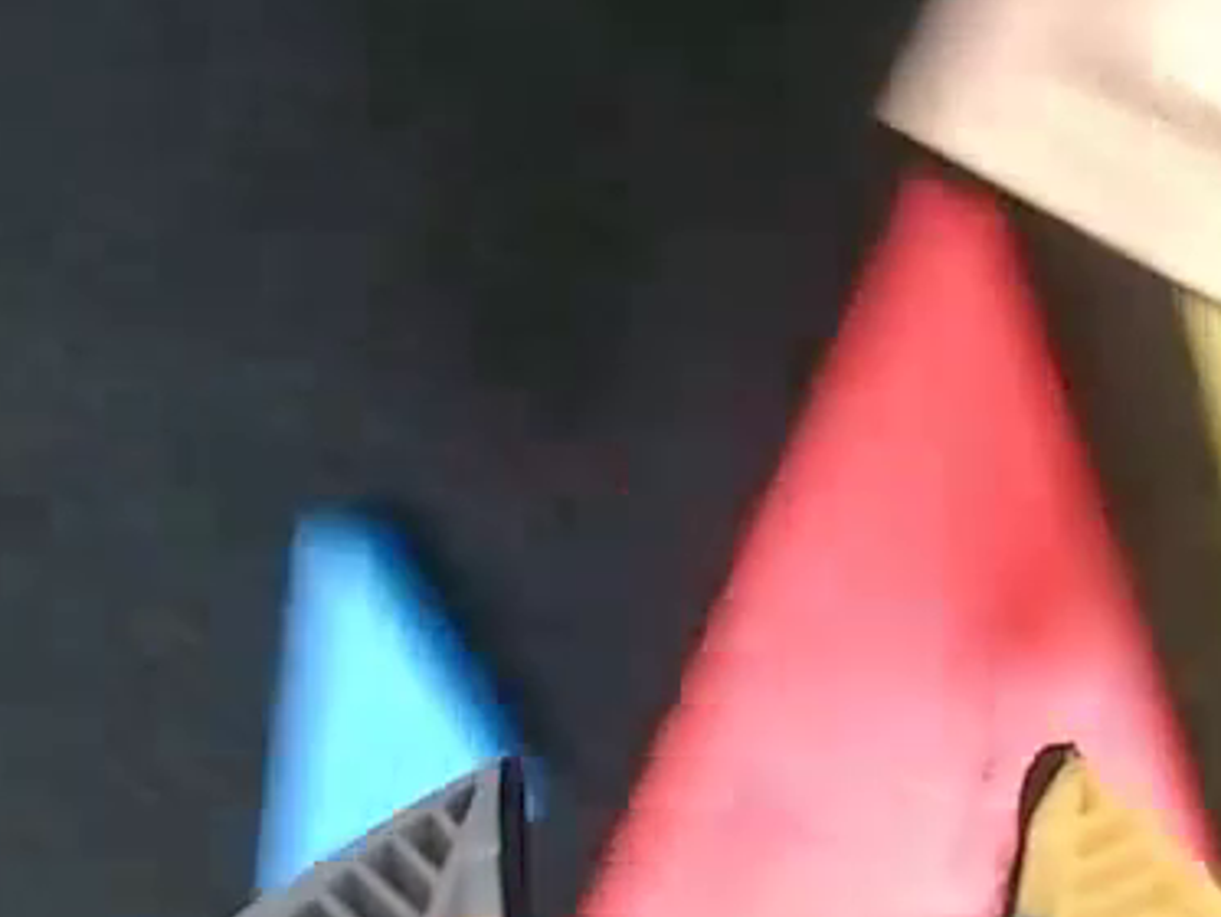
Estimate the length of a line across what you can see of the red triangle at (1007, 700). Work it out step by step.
Actual size ≈ 4.9 cm
Edges: (731, 579), (1196, 783)
Size in the image = √((1196 − 731)² + (783 − 579)²) = 508 px
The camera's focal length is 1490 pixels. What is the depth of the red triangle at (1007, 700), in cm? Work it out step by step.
Depth = focal length × actual size / size in the image = 1490 × 4.9 / 508 = 14.4 cm
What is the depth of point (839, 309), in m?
0.137
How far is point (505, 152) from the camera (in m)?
0.140
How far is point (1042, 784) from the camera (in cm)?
12.1
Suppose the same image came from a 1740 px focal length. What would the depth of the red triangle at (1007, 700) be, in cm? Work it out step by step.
Depth = focal length × actual size / size in the image = 1740 × 4.9 / 508 = 16.8 cm
